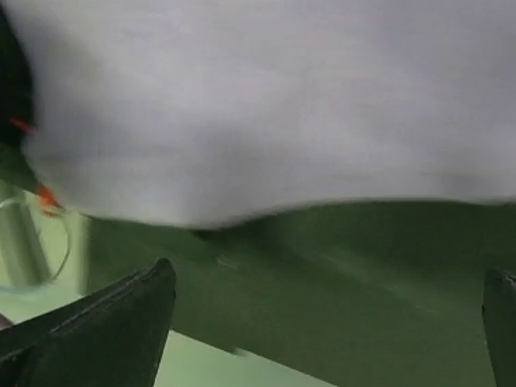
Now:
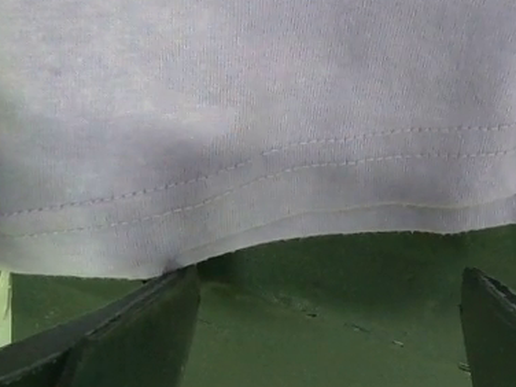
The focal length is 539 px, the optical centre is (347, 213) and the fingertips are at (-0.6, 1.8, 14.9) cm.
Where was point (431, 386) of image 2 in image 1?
[458, 357]
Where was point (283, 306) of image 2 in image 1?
[317, 264]
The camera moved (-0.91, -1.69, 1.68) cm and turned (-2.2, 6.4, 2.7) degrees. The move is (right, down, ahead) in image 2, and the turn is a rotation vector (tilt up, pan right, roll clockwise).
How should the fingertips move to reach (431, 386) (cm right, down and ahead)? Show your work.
In image 1: (458, 357)
Lens distortion: small
Without the rotation = (458, 357) rotated by (2.2, -6.4, -2.7) degrees = (402, 329)
Parallax in y = 329 - 386 = -57 px
Pixels from centre = 329 - 213 = 116 px
Depth = (focal length * move down - pixels from centre * move ahead) / parallax = (539 * (-1.69) - 116 * 1.68) / (-57) = (-910.91 - 194.88) / (-57) = -1105.79 / (-57) = 19.4 cm
Right of the camera = (x - centre x) * depth / focal length = (431 - 347) * 19.4 / 539 = 3.0 cm
Down from the camera = (y - centre y) * depth / focal length = (386 - 213) * 19.4 / 539 = 6.2 cm
From the fingertips = (right, down, depth) - fingertips = (3.0, 6.2, 19.4) - (-0.6, 1.8, 14.9) = (3.6, 4.4, 4.5) cm
Between the fingers? no
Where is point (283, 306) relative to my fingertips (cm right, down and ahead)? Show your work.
In image 1: (317, 264)
Lens distortion: small
Without the rotation = (317, 264) rotated by (2.2, -6.4, -2.7) degrees = (258, 246)
Parallax in y = 246 - 306 = -60 px
Pixels from centre = 246 - 213 = 33 px
Depth = (focal length * move down - pixels from centre * move ahead) / parallax = (539 * (-1.69) - 33 * 1.68) / (-60) = (-910.91 - 55.44) / (-60) = -966.35 / (-60) = 16.1 cm
Right of the camera = (x - centre x) * depth / focal length = (283 - 347) * 16.1 / 539 = -1.9 cm
Down from the camera = (y - centre y) * depth / focal length = (306 - 213) * 16.1 / 539 = 2.8 cm
From the fingertips = (right, down, depth) - fingertips = (-1.9, 2.8, 16.1) - (-0.6, 1.8, 14.9) = (-1.3, 1.0, 1.2) cm
Between the fingers? maybe
